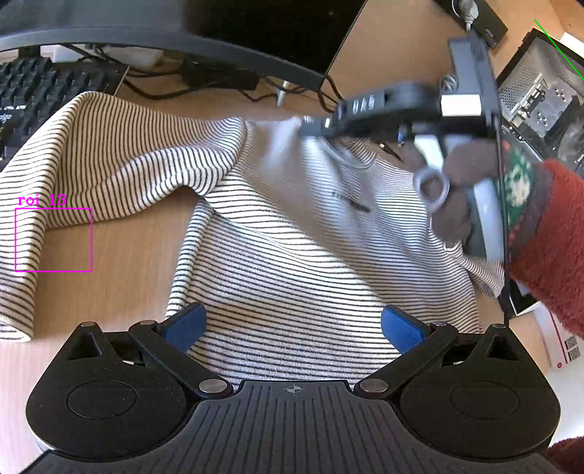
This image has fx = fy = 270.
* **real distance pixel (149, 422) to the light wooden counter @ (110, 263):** 0.133 m
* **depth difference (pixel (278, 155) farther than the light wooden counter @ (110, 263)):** 0.096 m
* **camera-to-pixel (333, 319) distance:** 0.163 m
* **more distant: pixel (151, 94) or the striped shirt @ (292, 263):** pixel (151, 94)
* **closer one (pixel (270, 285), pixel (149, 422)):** pixel (149, 422)
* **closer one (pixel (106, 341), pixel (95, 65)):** pixel (106, 341)
